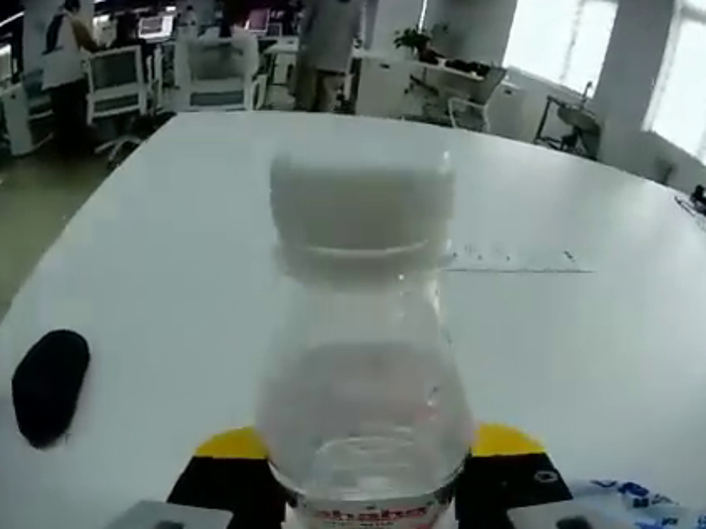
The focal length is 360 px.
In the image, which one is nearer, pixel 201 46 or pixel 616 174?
pixel 616 174

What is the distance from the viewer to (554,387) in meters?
0.26

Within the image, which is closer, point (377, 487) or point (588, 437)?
point (377, 487)

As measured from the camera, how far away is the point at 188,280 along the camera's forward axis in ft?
1.04

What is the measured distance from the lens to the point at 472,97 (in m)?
2.83

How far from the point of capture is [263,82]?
2.33m

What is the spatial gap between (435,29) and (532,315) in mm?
6645

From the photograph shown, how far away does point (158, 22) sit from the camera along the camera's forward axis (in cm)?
220.7

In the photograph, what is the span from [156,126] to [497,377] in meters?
3.16

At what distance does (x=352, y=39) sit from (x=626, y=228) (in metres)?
2.39

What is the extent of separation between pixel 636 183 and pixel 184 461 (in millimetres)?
1385

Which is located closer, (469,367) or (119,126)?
(469,367)

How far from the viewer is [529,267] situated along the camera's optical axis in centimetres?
40.2

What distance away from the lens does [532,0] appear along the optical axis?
295.1 centimetres

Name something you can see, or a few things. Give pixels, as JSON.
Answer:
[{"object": "black mouse", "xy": [51, 380]}, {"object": "clear plastic bottle", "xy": [365, 374]}]

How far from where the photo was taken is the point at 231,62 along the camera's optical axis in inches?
76.89

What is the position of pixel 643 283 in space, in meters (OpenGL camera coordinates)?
(0.451, -0.028, -0.412)

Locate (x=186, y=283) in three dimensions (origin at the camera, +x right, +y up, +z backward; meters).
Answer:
(-0.161, -0.018, -0.314)
